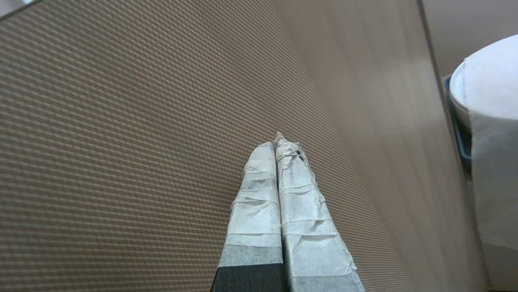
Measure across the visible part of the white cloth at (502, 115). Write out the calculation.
Physical span ≈ 38.7 cm
Endpoints: (502, 40), (502, 246)
Span in pixels = 246 - 40 = 206 px
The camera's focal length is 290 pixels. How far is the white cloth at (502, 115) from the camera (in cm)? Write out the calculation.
Distance from the camera = focal length × physical span / span in pixels = 290 × 38.7 / 206 = 54.5 cm
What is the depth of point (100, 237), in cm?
11.1
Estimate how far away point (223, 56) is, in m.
0.154
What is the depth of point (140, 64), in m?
0.124
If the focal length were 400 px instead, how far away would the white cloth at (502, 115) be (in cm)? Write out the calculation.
Distance from the camera = focal length × physical span / span in pixels = 400 × 38.7 / 206 = 75.1 cm
